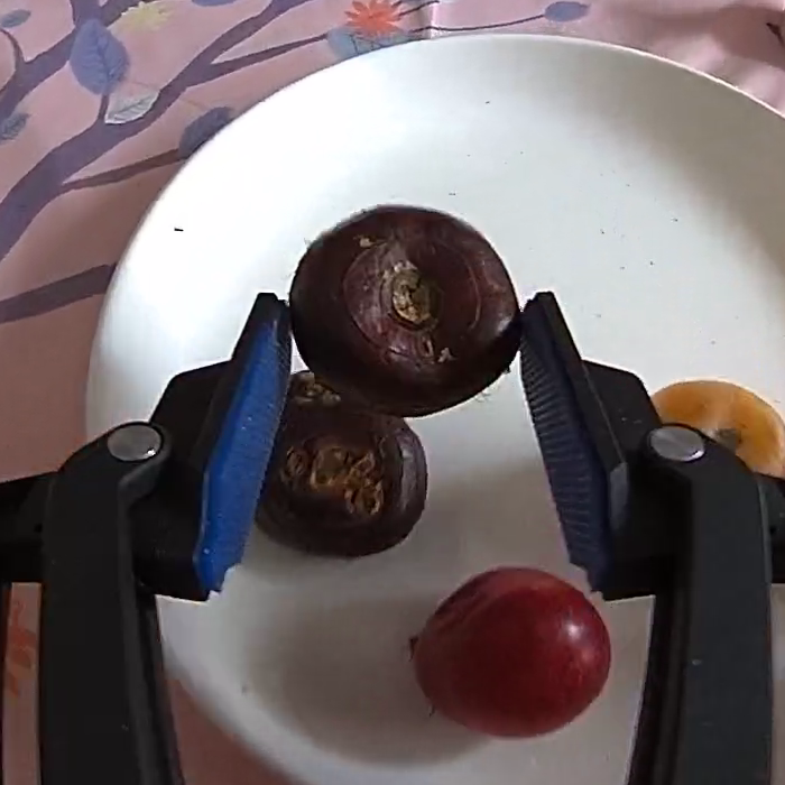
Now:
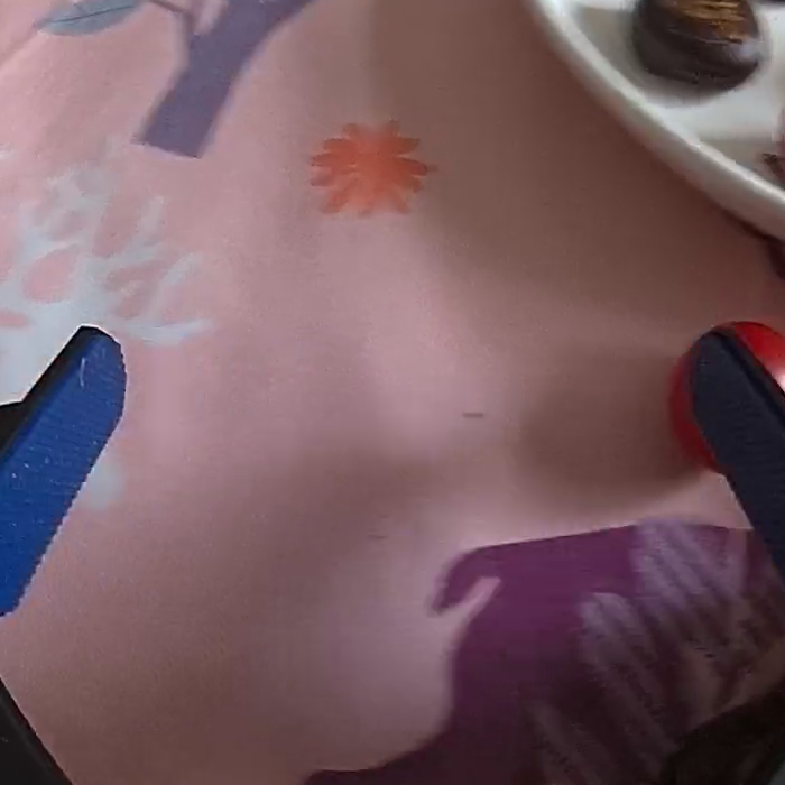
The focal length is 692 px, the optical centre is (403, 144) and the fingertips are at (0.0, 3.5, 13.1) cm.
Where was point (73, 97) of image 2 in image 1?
out of view
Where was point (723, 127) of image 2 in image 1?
[355, 596]
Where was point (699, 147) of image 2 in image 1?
[265, 719]
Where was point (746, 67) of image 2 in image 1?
[383, 534]
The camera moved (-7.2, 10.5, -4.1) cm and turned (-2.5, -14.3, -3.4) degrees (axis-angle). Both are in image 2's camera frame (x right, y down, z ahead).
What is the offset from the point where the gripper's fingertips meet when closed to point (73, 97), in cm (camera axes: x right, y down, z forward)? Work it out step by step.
Match in image 1: out of view, so can't triangulate
Depth ≈ 21.6 cm
Right of the camera ≈ -11.2 cm
Down from the camera ≈ -1.6 cm
From the fingertips = (right, down, depth) - fingertips = (-11.2, -1.6, 21.6) - (0.0, 3.5, 13.1) = (-11.2, -5.1, 8.5) cm
Between the fingers? no
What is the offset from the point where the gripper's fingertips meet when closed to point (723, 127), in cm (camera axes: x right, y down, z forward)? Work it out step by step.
Match in image 1: (355, 596)
Lens distortion: too large to triangulate
Depth ≈ 18.0 cm
Right of the camera ≈ 9.0 cm
Down from the camera ≈ -0.5 cm
From the fingertips = (right, down, depth) - fingertips = (9.0, -0.5, 18.0) - (0.0, 3.5, 13.1) = (9.0, -4.0, 4.9) cm
Between the fingers? no
